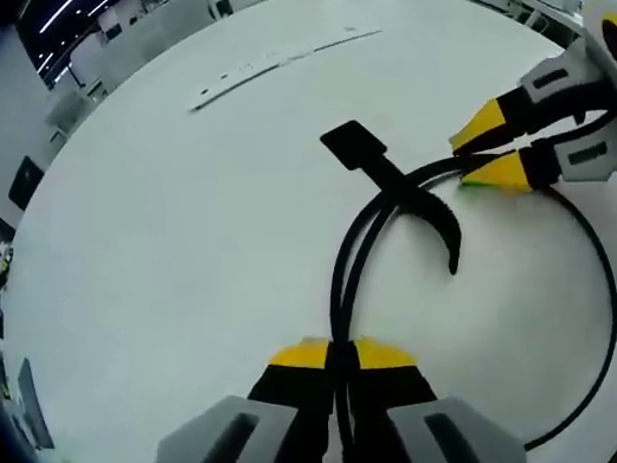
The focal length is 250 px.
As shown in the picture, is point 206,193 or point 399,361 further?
point 206,193

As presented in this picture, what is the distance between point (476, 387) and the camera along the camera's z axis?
0.12 m

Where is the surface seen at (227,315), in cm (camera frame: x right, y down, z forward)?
(-6.4, 6.6, 18.3)

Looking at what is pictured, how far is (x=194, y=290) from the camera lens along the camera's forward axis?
0.20 m

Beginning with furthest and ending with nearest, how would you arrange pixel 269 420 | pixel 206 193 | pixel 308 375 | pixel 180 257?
pixel 206 193
pixel 180 257
pixel 308 375
pixel 269 420

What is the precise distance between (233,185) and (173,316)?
138 mm

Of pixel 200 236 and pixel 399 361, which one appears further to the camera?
pixel 200 236

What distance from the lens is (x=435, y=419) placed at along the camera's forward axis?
4.7 cm

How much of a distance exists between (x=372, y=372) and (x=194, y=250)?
0.19 meters

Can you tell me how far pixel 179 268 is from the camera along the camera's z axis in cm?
21.4

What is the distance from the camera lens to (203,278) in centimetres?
20.2

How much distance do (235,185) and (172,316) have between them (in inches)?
5.47

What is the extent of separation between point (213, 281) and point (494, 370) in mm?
230

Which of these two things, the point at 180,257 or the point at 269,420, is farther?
the point at 180,257

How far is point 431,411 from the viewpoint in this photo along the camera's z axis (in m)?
0.05

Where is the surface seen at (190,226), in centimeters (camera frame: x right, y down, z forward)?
(-11.8, -0.4, 23.0)

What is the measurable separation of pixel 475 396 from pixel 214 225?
25.7 cm

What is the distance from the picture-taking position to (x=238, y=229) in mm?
214

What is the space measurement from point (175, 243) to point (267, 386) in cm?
20.1

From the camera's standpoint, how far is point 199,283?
202mm

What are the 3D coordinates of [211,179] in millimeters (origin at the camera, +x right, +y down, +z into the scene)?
(-104, -54, 248)

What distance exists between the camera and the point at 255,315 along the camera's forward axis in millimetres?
178

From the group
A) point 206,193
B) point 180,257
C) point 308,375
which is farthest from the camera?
point 206,193
